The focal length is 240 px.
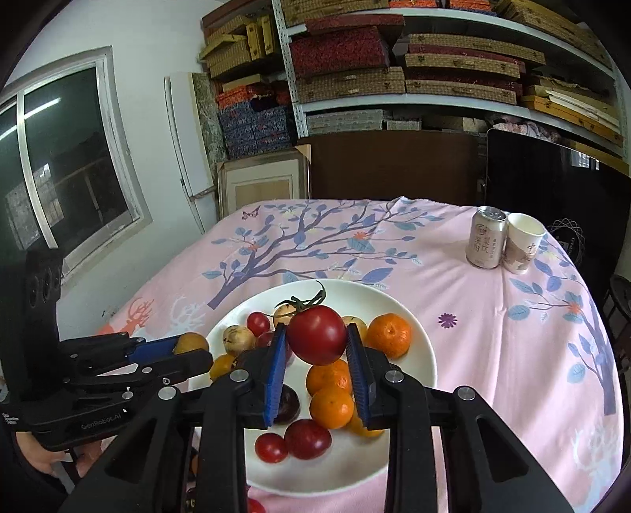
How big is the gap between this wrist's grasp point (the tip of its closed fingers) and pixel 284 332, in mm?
23

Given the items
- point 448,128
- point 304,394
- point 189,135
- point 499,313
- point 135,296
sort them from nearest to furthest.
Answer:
point 304,394, point 499,313, point 135,296, point 448,128, point 189,135

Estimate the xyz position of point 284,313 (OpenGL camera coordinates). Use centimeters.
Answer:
(-3.8, -5.2, -27.6)

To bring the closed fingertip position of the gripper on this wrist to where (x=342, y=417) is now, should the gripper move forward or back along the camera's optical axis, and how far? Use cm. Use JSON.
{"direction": "forward", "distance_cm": 3.0}

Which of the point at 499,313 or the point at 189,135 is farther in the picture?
the point at 189,135

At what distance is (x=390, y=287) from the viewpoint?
34.4 cm

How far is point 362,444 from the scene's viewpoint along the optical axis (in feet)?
0.56

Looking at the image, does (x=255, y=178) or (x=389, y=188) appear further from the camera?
(x=255, y=178)

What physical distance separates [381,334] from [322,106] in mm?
1175

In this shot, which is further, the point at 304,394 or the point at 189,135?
the point at 189,135

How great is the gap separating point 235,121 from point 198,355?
159.5cm

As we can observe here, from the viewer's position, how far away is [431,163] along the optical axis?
93.6cm

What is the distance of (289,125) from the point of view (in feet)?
3.92

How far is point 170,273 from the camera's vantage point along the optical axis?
46.9 centimetres

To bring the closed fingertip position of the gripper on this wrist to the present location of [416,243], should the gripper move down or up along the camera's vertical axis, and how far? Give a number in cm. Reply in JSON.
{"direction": "up", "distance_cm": 8.4}

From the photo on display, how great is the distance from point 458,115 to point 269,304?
1.21 meters

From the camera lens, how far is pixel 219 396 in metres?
0.07

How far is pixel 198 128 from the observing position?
1.22m

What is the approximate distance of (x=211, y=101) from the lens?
1213 millimetres

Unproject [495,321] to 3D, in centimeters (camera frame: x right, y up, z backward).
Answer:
(23.3, -6.8, -24.9)

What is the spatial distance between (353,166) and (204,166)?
955 mm

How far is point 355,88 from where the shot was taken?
88.1 cm

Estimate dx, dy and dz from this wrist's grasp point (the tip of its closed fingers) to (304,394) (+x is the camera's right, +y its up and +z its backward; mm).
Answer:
(-14, -92, -97)

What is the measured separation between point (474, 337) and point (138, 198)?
1.53 metres

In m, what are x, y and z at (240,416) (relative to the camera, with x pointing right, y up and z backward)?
(-0.024, -0.046, -0.063)

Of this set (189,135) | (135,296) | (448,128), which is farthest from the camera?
(189,135)

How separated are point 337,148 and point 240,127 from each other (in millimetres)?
698
